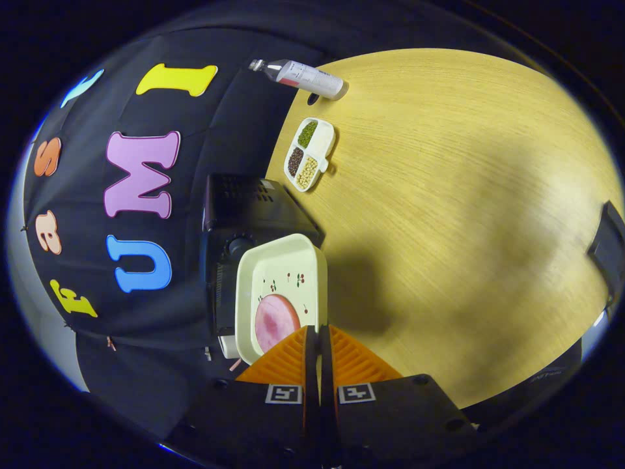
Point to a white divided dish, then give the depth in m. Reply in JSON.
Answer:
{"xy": [309, 154], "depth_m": 0.393}

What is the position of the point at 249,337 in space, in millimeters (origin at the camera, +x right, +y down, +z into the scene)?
(-78, 143, 223)

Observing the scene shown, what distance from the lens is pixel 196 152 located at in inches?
24.41

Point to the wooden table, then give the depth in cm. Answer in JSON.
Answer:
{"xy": [453, 215], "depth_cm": 18.2}

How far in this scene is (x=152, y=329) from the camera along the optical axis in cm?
77.7

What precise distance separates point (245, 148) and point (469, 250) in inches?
29.79

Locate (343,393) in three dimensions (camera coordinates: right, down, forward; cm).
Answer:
(1.1, 6.9, 5.9)

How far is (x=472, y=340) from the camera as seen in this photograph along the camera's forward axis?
0.144 m

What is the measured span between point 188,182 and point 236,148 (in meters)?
0.220

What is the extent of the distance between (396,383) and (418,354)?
195mm

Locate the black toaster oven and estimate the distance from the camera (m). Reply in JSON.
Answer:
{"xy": [248, 208], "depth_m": 0.318}

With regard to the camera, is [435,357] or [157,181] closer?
[435,357]

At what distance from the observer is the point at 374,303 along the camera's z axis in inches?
10.61

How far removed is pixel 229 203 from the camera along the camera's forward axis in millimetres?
310

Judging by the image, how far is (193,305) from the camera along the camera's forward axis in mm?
928

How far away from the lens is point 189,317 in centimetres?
91.4

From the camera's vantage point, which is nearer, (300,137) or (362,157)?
(362,157)

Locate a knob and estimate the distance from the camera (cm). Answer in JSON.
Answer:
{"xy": [239, 245], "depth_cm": 27.2}

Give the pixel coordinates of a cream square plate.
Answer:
(291, 266)

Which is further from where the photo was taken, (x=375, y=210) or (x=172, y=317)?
(x=172, y=317)

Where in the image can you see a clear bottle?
(300, 74)

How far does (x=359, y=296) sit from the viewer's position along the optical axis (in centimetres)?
29.4

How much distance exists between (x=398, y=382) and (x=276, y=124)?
0.842 metres
